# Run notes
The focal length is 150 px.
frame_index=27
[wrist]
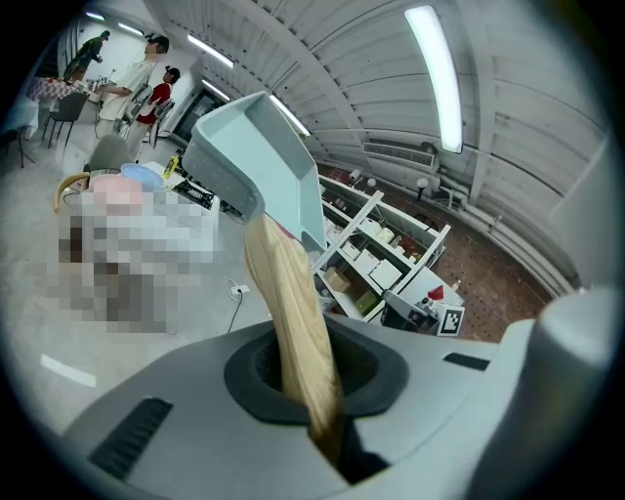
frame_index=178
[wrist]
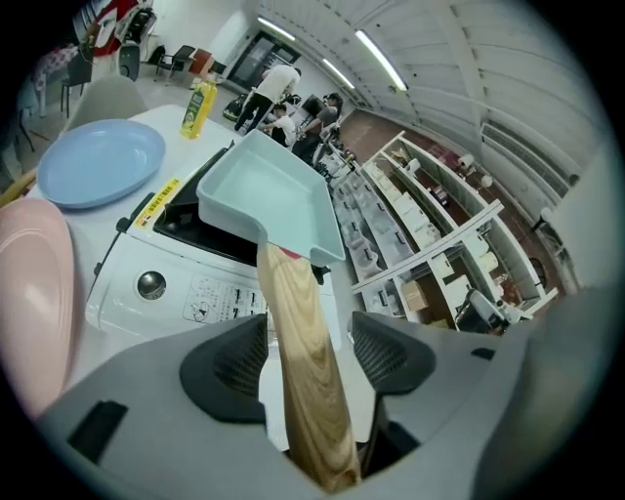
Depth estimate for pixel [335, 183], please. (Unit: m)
2.84 m
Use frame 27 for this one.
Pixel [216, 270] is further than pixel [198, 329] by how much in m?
0.65 m
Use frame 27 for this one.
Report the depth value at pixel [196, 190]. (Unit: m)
0.66 m
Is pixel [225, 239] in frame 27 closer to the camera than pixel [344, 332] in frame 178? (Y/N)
N
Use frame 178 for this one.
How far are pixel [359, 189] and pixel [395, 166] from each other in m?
0.70 m
